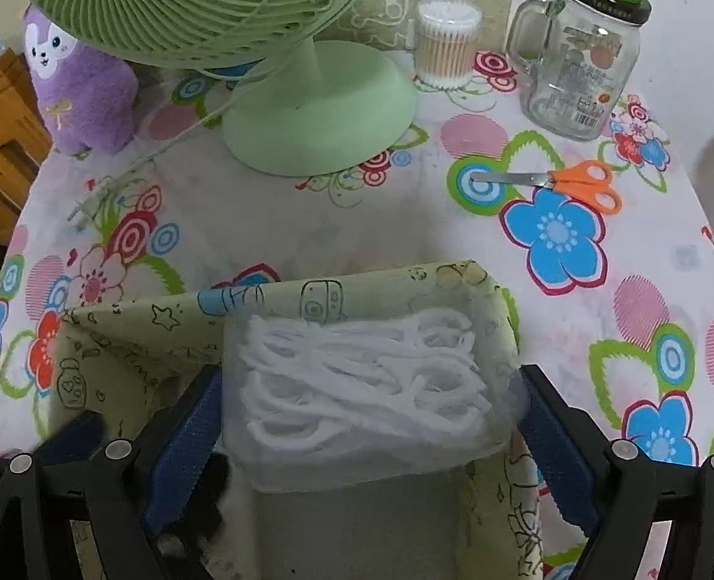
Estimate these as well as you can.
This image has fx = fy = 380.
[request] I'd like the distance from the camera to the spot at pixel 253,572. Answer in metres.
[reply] 0.157 metres
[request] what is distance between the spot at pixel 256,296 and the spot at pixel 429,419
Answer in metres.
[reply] 0.075 metres
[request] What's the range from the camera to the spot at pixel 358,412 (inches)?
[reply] 4.1 inches
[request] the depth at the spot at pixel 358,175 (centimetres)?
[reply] 27.8 centimetres
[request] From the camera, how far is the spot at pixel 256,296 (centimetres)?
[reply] 13.7 centimetres
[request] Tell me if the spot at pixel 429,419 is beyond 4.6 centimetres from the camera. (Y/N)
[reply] Y
